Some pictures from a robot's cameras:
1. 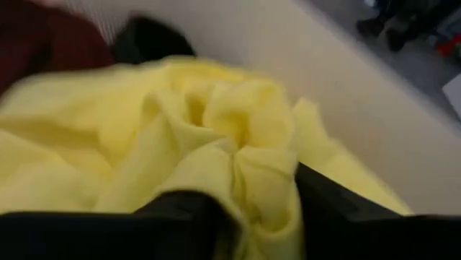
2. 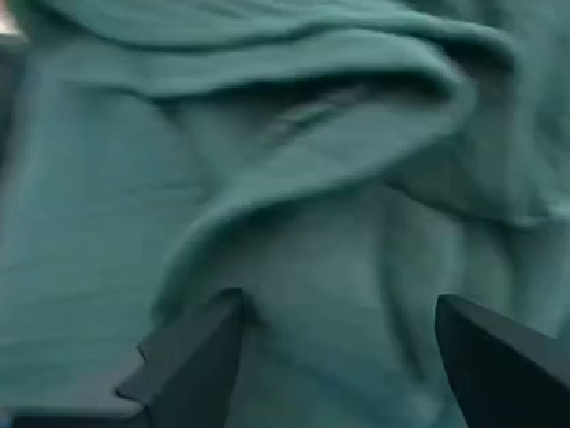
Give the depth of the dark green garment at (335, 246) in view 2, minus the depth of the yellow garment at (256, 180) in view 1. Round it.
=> 4 cm
